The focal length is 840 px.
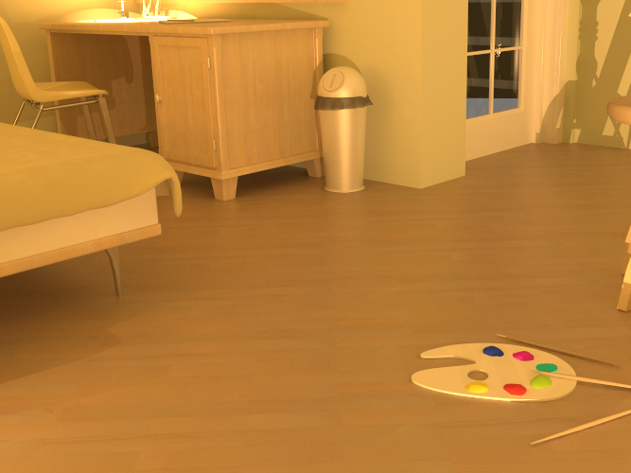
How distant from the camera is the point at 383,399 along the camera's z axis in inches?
71.7

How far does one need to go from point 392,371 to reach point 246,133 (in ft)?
6.23

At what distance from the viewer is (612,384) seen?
1.83 metres

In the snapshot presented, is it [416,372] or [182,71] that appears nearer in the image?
[416,372]

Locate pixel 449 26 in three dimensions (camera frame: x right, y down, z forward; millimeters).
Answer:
(586, -917, 3627)

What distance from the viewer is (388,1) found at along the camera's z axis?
11.7 feet

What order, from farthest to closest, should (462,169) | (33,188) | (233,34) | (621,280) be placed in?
1. (462,169)
2. (233,34)
3. (621,280)
4. (33,188)

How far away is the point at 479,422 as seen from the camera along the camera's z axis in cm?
171

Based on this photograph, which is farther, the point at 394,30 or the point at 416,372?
the point at 394,30

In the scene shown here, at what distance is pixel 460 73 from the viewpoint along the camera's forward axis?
147 inches

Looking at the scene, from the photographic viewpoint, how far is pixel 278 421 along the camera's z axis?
68.9 inches

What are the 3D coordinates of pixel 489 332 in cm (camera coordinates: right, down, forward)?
(45, 25, 215)

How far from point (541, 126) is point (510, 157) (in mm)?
471

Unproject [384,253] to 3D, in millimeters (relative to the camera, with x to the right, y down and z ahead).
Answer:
(233, 56, 2816)

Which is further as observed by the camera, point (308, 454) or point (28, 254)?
point (28, 254)

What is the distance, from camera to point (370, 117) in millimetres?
3800

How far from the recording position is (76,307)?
2.42 meters

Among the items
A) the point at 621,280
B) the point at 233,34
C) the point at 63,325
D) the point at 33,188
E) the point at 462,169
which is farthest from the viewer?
the point at 462,169

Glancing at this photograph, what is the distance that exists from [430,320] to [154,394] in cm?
76

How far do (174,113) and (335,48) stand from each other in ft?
2.61

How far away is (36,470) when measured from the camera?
63.3 inches

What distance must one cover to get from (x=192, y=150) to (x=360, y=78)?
79 centimetres

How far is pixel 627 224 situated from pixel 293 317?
1.45m
